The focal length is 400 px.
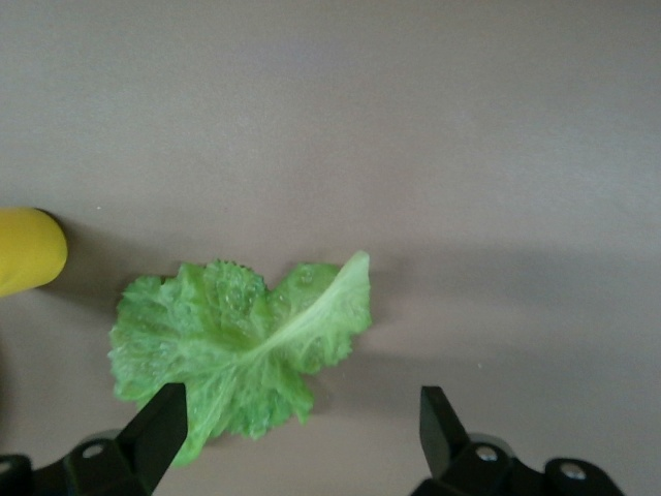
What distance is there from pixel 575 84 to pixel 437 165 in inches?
3.45

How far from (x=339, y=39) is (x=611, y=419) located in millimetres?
281

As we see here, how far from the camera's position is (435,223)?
232 mm

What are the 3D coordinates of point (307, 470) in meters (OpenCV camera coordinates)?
(-0.017, 0.142, 0.255)

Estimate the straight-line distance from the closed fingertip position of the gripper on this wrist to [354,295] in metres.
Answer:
0.055

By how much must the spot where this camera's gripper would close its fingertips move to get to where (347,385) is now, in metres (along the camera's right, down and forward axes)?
(0.019, 0.024, 0.083)

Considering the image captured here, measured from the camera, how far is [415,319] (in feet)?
0.788

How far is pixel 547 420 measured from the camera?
0.248 m

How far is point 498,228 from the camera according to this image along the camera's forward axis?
23.1 centimetres

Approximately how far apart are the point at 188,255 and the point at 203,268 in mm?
12

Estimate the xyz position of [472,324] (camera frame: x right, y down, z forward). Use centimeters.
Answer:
(8.4, 4.5, 24.0)

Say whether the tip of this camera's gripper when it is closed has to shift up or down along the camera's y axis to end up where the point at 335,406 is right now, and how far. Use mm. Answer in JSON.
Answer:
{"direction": "down", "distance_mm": 38}

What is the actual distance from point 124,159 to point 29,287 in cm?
8.6

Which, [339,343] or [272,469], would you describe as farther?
[272,469]

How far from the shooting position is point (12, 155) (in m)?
0.229

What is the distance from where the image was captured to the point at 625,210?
22.9 centimetres

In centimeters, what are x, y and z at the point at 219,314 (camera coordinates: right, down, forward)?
(-6.5, 3.7, 22.8)

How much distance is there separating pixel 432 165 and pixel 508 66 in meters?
0.067

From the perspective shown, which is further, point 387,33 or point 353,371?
point 353,371

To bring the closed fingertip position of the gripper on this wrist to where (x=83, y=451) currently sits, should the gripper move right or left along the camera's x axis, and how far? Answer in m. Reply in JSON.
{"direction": "left", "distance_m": 0.055}

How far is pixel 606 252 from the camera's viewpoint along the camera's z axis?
233mm

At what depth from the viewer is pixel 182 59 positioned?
22.0 cm

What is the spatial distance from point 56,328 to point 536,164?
0.994ft

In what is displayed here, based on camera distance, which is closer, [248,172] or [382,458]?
[248,172]

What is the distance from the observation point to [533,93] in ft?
0.723
